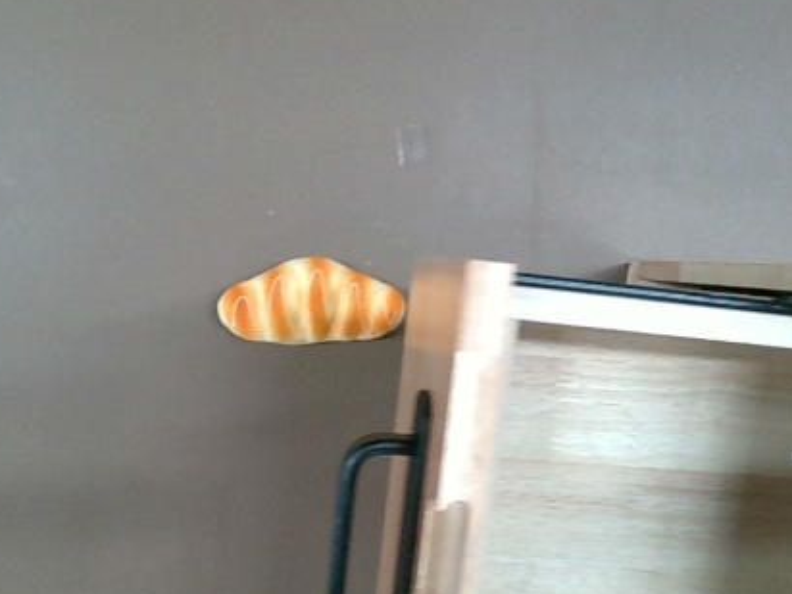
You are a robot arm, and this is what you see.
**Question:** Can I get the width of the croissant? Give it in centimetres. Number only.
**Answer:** 6.2

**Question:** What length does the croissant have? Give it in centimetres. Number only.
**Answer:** 13.5

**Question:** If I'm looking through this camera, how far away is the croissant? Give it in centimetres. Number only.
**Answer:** 53.0

